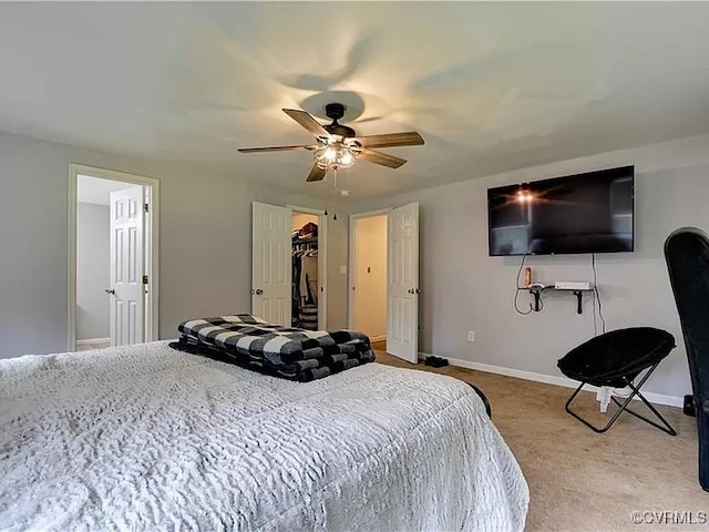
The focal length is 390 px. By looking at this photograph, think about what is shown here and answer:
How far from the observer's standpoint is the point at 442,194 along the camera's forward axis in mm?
4891

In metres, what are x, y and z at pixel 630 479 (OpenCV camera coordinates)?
(1.52, 1.17, 2.15)

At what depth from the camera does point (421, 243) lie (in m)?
5.16

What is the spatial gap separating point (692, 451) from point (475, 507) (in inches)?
85.8

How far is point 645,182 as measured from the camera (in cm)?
348

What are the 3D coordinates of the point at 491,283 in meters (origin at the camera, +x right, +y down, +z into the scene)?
(1.56, 0.20, 4.46)

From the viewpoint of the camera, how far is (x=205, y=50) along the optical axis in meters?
1.94

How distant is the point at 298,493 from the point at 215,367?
38.1 inches

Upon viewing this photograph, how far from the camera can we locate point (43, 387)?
1346 mm

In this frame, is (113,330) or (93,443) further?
(113,330)

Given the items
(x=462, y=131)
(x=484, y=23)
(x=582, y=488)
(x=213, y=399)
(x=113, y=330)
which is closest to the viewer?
(x=213, y=399)

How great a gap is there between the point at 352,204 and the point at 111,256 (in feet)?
10.6

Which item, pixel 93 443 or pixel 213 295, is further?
pixel 213 295

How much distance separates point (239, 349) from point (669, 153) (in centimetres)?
386

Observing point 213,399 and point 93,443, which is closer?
point 93,443

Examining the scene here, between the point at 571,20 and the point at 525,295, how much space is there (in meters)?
2.98

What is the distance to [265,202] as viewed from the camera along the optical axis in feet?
16.0

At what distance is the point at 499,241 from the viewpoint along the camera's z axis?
13.7 ft

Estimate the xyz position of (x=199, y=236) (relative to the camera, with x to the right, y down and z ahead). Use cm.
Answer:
(-167, -32, 423)

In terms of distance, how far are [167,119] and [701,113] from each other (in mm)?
3762

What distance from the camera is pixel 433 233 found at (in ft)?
16.5

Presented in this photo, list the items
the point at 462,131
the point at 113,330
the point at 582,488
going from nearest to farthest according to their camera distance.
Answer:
the point at 582,488 → the point at 462,131 → the point at 113,330

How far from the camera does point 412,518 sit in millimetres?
1016
